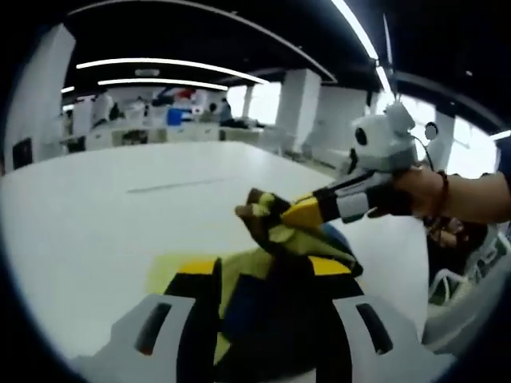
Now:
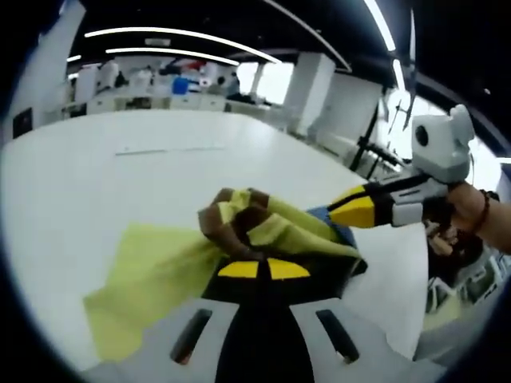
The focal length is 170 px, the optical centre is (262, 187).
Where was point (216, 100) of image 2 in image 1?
[210, 127]
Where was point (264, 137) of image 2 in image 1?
[261, 163]
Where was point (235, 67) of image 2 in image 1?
[225, 92]
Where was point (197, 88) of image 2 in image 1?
[190, 117]
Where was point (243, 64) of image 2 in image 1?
[231, 88]
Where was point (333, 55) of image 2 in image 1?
[317, 69]
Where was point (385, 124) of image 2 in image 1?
hidden
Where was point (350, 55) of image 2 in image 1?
[334, 66]
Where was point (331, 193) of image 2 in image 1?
hidden
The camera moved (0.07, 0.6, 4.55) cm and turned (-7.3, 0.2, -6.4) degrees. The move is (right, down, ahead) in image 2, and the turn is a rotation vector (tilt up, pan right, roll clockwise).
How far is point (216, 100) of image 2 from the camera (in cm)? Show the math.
Same point in image 1: (210, 127)
Lens distortion: too large to triangulate
Depth by eye: about 207.3 cm
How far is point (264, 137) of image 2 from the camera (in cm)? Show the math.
Same point in image 1: (261, 163)
Lens distortion: small
Without the rotation = (261, 163) rotated by (7.3, -0.2, 6.4) degrees = (264, 140)
Shift in y = 140 - 137 = 3 px, too small to triangulate
Depth by eye: about 63.9 cm
